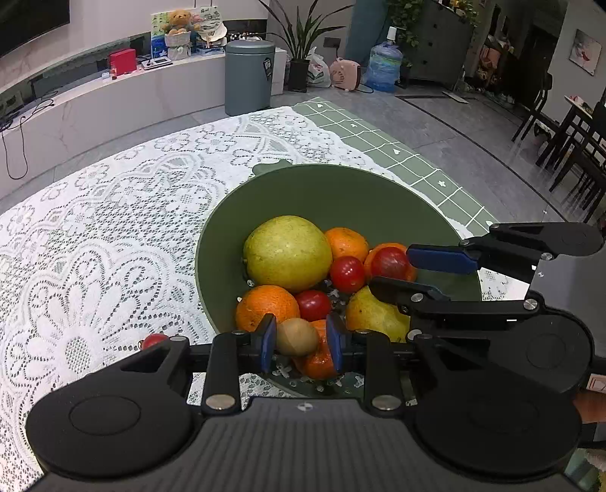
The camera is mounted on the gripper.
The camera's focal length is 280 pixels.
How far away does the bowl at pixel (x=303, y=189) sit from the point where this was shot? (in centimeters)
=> 24.1 cm
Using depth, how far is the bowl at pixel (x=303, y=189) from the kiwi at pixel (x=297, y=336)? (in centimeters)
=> 13.6 cm
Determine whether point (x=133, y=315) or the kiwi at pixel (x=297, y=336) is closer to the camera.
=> the kiwi at pixel (x=297, y=336)
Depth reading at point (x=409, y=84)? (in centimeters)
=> 232.3 cm
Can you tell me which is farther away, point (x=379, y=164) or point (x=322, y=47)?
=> point (x=322, y=47)
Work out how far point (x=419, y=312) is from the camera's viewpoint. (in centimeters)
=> 13.4 cm
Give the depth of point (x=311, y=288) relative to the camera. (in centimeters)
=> 22.4 cm
